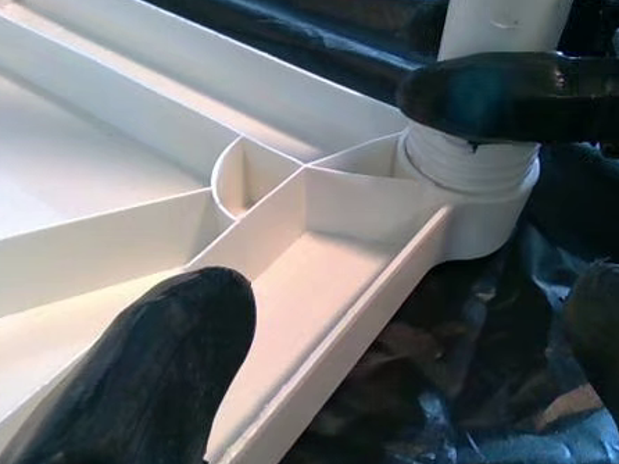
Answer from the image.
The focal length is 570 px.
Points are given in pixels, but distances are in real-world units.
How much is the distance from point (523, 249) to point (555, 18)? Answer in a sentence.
The segment joining point (523, 249) and point (555, 18) has a length of 3.5 inches.

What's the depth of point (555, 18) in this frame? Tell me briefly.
Point (555, 18) lies at roughly 6.3 inches from the camera.

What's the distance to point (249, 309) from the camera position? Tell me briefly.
The picture puts point (249, 309) at a depth of 4.0 inches.

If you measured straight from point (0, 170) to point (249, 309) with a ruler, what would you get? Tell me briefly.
The distance of point (0, 170) from point (249, 309) is about 6.9 inches.

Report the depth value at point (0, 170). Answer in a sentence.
The estimated depth of point (0, 170) from the camera is 9.2 inches.

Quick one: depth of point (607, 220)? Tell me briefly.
In camera coordinates, point (607, 220) has a depth of 8.8 inches.

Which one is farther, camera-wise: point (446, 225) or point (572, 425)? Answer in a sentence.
Of point (446, 225) and point (572, 425), the one farther from the camera is point (446, 225).

